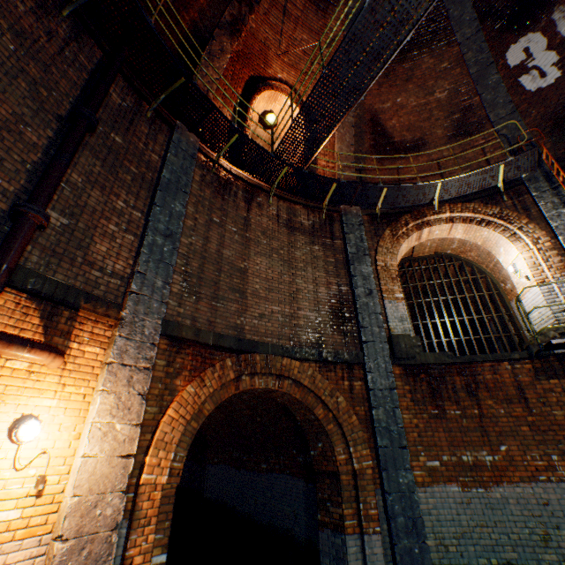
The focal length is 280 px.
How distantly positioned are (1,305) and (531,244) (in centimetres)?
1099

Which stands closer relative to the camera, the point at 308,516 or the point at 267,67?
the point at 308,516

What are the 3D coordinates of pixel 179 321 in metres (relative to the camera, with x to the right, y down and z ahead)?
(-1.94, 0.74, 5.32)

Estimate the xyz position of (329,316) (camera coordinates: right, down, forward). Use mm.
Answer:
(1247, 897, 7457)

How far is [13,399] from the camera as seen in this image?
10.5ft

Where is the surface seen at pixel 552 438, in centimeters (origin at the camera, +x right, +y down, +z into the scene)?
(569, 329, 596)

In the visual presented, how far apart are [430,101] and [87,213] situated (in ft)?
38.3

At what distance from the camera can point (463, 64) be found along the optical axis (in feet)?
32.1

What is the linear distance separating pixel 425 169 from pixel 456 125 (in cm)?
184

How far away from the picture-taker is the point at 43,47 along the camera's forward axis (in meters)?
4.35

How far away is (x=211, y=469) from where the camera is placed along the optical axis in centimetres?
1354

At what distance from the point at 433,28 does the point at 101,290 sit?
1331 cm

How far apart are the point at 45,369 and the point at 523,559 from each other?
341 inches

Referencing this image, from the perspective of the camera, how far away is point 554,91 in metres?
8.53

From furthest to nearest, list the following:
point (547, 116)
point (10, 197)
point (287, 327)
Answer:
point (547, 116)
point (287, 327)
point (10, 197)

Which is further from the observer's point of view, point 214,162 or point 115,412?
point 214,162

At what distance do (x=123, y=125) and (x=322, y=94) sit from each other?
14.1 feet

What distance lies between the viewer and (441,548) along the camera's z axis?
17.8 feet

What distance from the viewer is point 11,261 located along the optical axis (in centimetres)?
310

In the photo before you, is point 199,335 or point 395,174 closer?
point 199,335

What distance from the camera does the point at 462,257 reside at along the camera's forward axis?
1102cm

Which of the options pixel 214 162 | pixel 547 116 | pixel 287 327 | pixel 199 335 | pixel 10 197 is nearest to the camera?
pixel 10 197

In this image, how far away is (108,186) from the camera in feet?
16.2
